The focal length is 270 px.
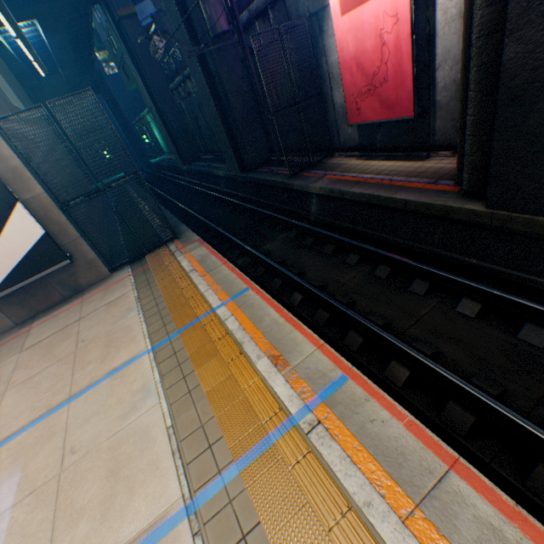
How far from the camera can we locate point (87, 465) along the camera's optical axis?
3.80m

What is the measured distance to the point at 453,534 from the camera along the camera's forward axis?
7.39 ft

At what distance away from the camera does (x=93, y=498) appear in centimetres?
340

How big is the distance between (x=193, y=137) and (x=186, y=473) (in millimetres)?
30359

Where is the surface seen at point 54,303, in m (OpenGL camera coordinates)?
(-6.96, -1.02, -8.71)

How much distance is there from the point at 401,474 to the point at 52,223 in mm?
9966

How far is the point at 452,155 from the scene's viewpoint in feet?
26.5

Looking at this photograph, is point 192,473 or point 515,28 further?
point 515,28

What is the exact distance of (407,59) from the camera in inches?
285

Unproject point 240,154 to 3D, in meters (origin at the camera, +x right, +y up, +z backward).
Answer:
(-1.71, 6.48, -14.97)

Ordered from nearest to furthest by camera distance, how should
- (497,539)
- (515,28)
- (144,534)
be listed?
(497,539) < (144,534) < (515,28)

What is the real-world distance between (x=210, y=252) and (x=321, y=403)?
5.91 meters

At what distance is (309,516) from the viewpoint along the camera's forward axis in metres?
2.62

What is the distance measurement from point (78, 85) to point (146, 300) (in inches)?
2342

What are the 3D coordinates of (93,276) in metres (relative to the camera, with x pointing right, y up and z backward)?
(-5.91, -0.15, -8.98)

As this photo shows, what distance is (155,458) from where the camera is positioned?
3559mm

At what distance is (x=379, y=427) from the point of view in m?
3.05

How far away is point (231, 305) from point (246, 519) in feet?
11.7

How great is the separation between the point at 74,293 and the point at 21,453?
18.4ft

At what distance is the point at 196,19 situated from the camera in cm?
1161

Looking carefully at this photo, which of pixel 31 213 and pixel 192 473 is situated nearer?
pixel 192 473

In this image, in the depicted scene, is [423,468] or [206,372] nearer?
[423,468]

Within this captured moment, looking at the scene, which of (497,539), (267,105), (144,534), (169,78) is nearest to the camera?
(497,539)
